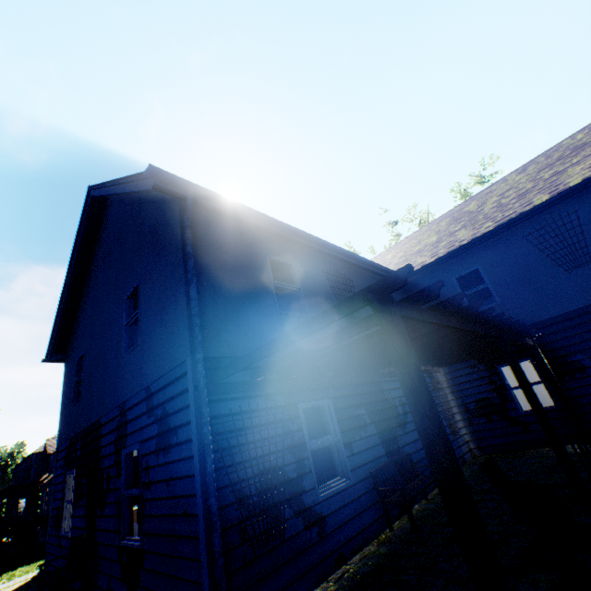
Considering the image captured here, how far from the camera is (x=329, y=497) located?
205 inches

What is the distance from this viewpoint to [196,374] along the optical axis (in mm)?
4520

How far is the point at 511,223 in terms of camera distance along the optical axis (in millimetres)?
10094

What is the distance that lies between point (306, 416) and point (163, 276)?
4.03 m

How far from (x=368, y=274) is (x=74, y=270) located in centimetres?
1085

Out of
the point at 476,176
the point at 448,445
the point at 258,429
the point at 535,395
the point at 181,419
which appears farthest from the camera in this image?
the point at 476,176

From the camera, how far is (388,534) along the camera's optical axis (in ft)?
18.3

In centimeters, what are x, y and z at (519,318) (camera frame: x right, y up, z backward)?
(747, -75, -985)

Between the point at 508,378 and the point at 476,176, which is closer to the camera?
the point at 508,378

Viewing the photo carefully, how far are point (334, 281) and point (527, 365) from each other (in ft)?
51.5

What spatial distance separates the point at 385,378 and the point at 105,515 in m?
7.24

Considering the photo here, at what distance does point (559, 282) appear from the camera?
9.28 metres

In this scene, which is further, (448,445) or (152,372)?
(152,372)

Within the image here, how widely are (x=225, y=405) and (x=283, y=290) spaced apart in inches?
251

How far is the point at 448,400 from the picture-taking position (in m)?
10.7

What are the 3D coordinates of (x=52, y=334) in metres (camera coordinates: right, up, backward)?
(-9.44, -1.52, -11.46)

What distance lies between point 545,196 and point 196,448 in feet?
41.1

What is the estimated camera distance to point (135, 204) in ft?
26.5

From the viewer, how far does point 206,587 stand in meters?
3.48

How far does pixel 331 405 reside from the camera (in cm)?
630

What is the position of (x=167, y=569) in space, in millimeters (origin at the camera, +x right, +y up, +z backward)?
(-1807, -3869, -4176)

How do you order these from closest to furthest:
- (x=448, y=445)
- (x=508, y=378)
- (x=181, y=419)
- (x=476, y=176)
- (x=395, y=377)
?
1. (x=448, y=445)
2. (x=181, y=419)
3. (x=395, y=377)
4. (x=508, y=378)
5. (x=476, y=176)
